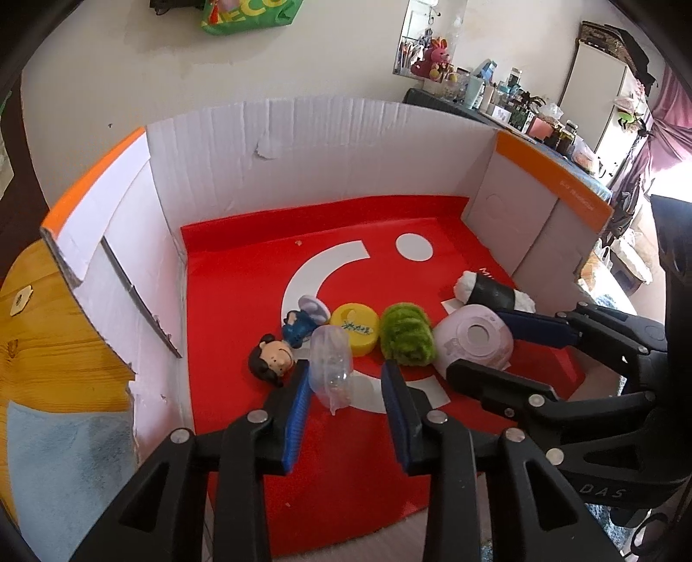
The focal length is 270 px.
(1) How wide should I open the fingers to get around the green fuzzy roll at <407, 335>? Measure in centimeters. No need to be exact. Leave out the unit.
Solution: 3
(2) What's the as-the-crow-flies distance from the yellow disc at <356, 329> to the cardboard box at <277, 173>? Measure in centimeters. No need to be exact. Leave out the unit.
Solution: 12
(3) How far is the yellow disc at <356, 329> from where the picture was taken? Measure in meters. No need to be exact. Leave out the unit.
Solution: 0.15
